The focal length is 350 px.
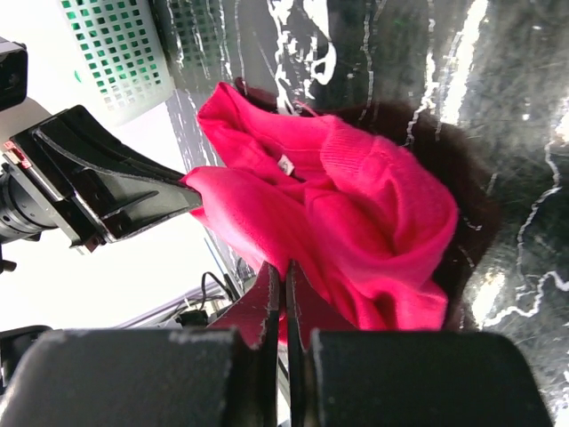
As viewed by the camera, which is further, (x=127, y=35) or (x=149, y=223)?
(x=127, y=35)

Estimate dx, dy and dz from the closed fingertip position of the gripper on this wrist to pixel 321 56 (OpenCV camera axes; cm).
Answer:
(1.6, -8.9, 0.1)

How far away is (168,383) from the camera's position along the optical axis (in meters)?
0.03

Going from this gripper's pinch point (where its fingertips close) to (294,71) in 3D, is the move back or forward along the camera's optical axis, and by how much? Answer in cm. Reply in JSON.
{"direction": "forward", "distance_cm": 2.6}

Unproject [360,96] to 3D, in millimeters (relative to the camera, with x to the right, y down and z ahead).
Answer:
(29, -48, 137)

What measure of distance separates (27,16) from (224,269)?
565 millimetres

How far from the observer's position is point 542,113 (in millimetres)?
80

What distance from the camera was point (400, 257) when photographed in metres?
0.12

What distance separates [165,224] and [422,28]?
0.88 metres

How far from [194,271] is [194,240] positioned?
0.418 ft

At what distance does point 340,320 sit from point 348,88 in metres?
0.10

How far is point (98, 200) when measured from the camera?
0.880 feet

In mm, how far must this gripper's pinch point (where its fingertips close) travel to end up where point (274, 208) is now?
29

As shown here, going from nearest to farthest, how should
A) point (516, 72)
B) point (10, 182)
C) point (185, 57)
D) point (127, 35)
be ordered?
point (516, 72), point (10, 182), point (185, 57), point (127, 35)

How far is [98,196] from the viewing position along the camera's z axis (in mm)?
269

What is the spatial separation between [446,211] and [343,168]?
37 millimetres

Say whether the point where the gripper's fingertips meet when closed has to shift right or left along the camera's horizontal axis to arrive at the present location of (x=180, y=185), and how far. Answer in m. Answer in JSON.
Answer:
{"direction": "left", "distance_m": 0.081}

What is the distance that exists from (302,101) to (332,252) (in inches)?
3.31

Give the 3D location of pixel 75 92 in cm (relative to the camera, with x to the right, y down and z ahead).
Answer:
(-38.6, -22.5, 62.4)

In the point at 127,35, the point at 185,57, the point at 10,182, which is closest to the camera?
the point at 10,182

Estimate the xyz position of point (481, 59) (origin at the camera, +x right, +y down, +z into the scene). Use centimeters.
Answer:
(4.9, -4.0, 8.8)

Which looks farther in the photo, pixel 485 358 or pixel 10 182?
pixel 10 182

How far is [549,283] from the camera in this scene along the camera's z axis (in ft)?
0.31

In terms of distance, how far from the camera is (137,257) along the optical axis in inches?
36.32

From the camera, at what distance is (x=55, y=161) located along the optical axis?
246 mm

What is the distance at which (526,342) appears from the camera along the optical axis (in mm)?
108

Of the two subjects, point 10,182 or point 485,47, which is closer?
point 485,47
